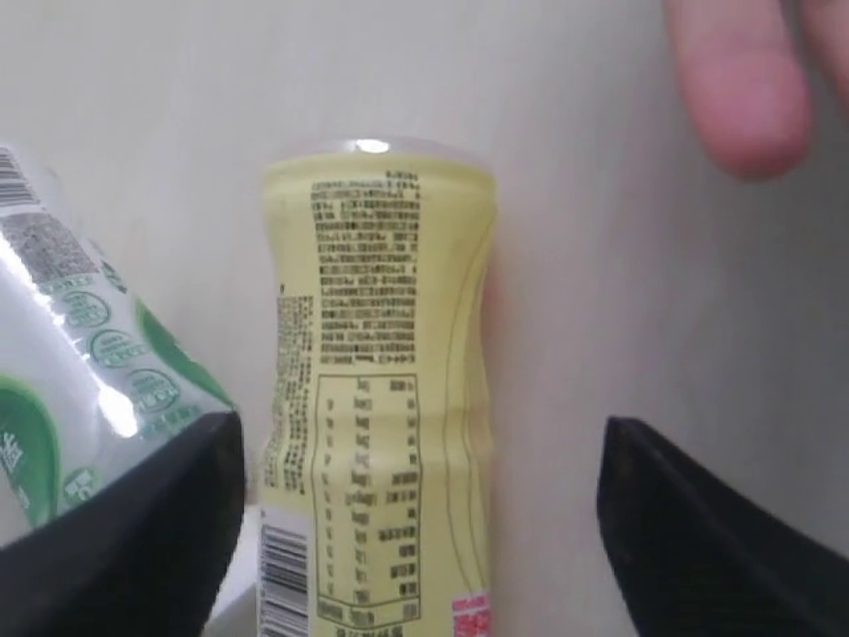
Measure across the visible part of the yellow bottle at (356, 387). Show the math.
Actual size ~ 5.3 cm
Opposite edges: (274, 387), (485, 389)
Size in the image = sqrt((485 - 274)**2 + (389 - 387)**2) = 211 px
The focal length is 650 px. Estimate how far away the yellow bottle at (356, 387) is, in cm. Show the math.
Distance = focal length * actual size / size in the image = 650 * 5.3 / 211 = 16.3 cm
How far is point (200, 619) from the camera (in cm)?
10.1
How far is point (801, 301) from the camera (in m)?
0.18
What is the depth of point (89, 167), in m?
0.27
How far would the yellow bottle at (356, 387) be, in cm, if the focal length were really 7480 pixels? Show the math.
Distance = focal length * actual size / size in the image = 7480 * 5.3 / 211 = 187.9 cm
